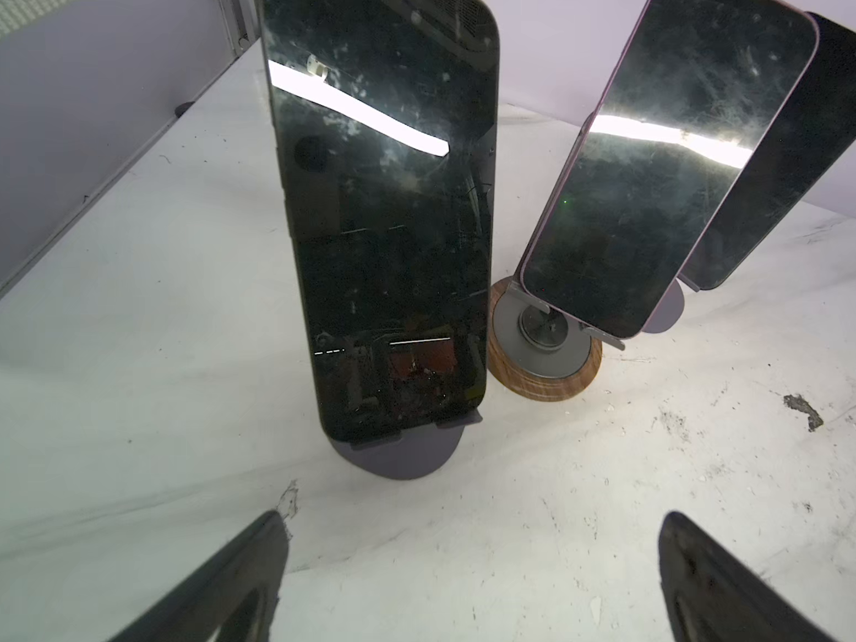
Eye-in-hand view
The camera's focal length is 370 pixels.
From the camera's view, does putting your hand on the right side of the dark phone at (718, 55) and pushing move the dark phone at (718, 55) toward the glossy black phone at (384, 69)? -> yes
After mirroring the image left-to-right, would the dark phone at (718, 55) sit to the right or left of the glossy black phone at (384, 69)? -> left
